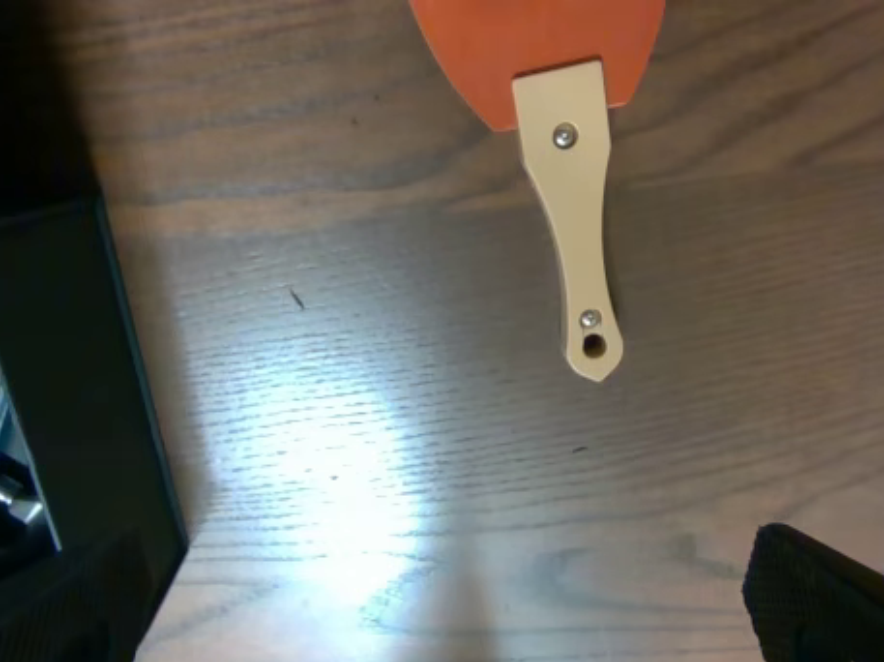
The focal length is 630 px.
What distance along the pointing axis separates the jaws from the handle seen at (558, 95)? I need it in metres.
0.178 metres.

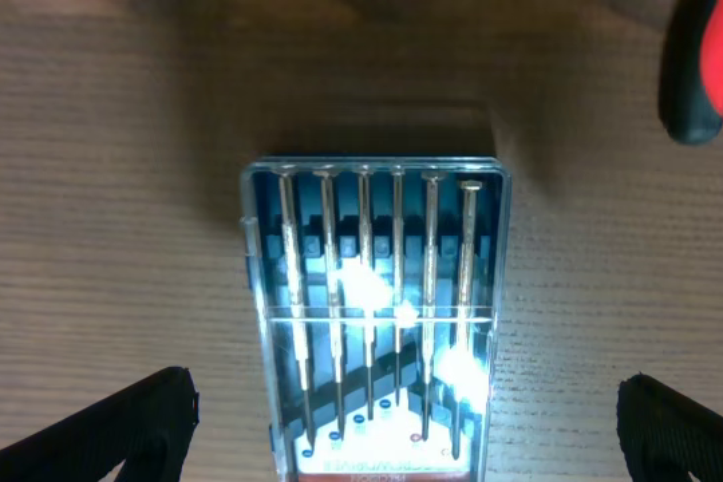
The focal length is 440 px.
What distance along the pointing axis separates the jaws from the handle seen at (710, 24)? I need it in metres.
0.046 metres.

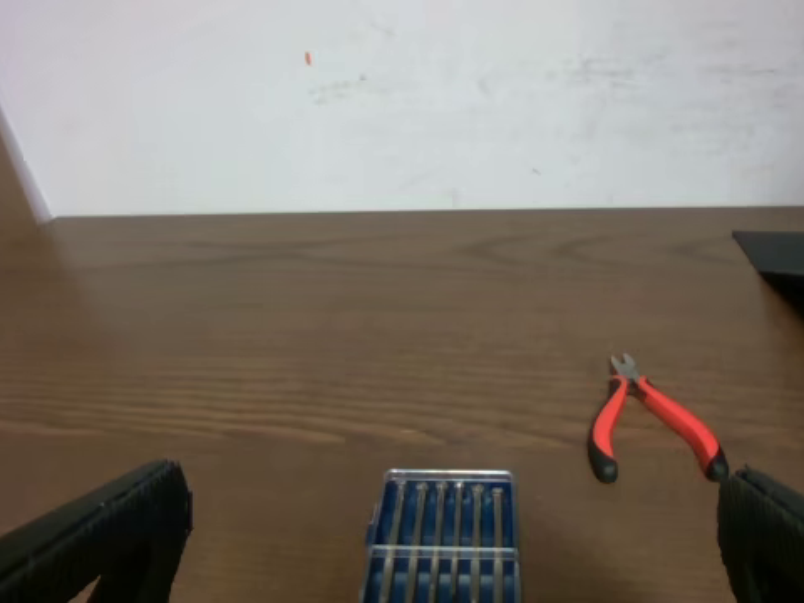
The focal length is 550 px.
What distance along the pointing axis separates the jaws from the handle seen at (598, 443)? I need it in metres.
0.168 metres.

